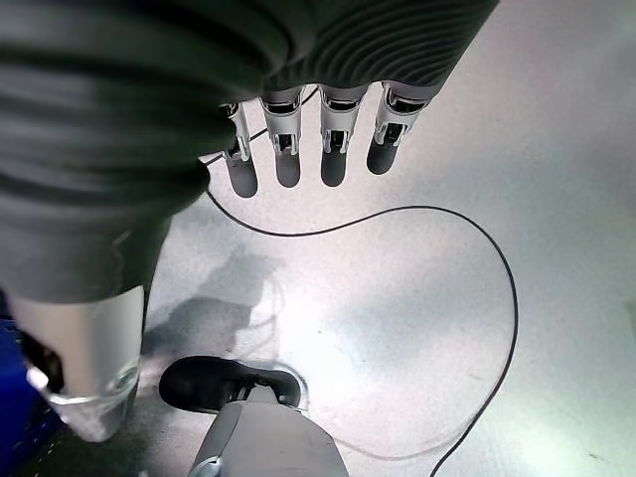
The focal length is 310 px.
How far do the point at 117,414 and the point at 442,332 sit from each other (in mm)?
533

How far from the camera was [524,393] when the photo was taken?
0.530 m

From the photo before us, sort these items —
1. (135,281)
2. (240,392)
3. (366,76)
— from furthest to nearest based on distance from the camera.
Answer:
(240,392)
(366,76)
(135,281)

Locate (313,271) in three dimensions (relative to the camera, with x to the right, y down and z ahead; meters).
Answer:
(0.019, 0.032, 0.527)

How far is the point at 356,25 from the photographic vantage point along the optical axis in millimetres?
65

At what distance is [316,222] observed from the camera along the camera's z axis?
0.543 metres

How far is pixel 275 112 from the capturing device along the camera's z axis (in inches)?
4.66

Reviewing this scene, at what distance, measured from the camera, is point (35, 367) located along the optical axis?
2.56 inches

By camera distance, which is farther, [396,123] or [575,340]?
[575,340]

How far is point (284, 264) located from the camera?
1.716 ft

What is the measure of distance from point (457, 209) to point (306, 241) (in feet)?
0.943

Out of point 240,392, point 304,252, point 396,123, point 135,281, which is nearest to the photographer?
point 135,281

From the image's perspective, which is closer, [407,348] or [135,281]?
[135,281]

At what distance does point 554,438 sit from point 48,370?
72.9cm

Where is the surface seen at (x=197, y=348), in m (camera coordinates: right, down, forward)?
(-0.162, 0.147, 0.485)

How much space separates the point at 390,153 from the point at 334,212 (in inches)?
15.37

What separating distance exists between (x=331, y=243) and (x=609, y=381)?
55.0 cm

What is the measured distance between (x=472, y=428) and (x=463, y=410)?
0.100 ft

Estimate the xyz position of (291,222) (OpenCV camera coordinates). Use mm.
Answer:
(-18, -53, 538)

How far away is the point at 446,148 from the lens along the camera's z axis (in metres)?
0.597

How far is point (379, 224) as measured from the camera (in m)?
0.554

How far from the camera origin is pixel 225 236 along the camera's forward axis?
1.702 feet
